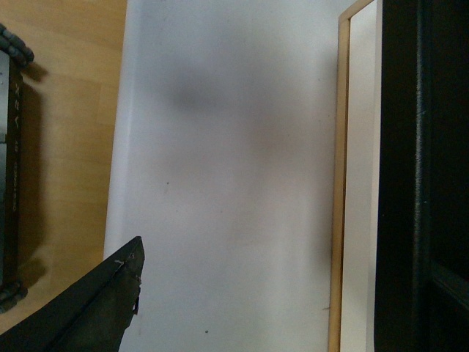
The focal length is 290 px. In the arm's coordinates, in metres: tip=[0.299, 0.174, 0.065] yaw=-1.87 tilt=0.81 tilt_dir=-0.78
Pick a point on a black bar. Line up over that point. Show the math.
Black bar: at (418, 184)
Spot straight below the gripper: (167, 235)
Offset right in the picture ≈ 0.030 m
Offset up in the picture ≈ 0.019 m
Picture right, in the arm's axes = (cos(yaw), sin(yaw)) = (cos(-1.87), sin(-1.87)) = (-0.295, -0.956)
Picture up, in the arm's axes = (-sin(yaw), cos(yaw)) = (0.956, -0.295)
Move = offset right × picture right + offset up × picture up = 0.030 × (-0.295, -0.956) + 0.019 × (0.956, -0.295) = (0.009, -0.034) m
Goal = tip + move = (0.299, 0.174) + (0.009, -0.034) = (0.308, 0.140) m
Length of the move = √(0.009² + (-0.034)²) = 0.035 m
Lined up before the move (within 0.02 m)? 0.035 ≥ 0.02, so no
